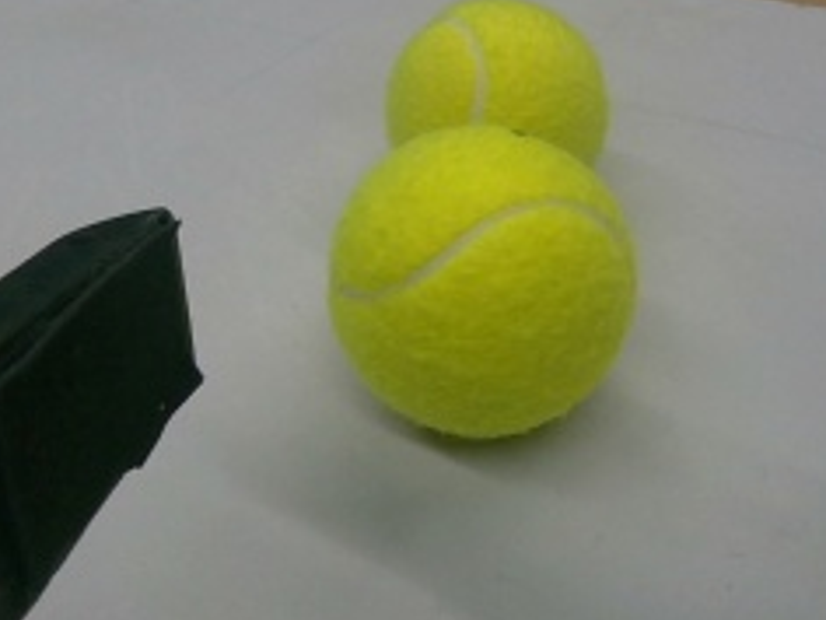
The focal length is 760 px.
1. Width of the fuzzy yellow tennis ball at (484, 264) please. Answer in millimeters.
Roughly 59 mm.
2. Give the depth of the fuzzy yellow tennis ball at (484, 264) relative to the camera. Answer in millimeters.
Roughly 136 mm.
